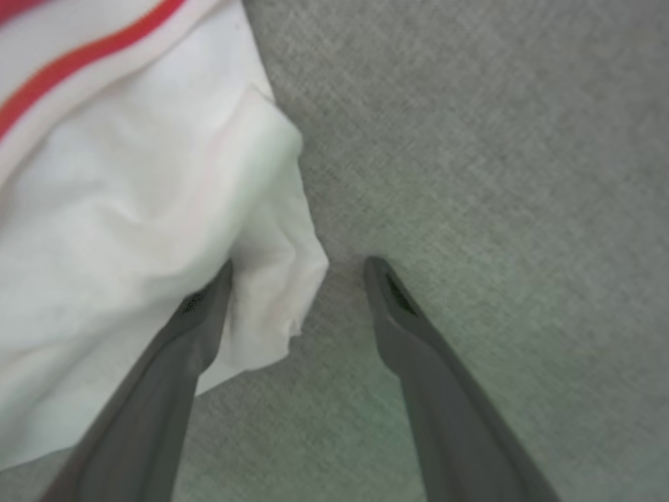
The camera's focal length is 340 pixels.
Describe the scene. A piece of white fabric with a red stripe lies on a grey, cloth-like surface. Two dark gripper fingers reach in from the bottom, with one over the fabric and the other over the bare surface. The image is a little blurry.
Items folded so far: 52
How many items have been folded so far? 52 items
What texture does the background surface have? It has a fine, mottled, woven-looking texture.
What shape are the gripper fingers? They are long and narrow, tapering towards their tips.
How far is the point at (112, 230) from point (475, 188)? 8.9 cm
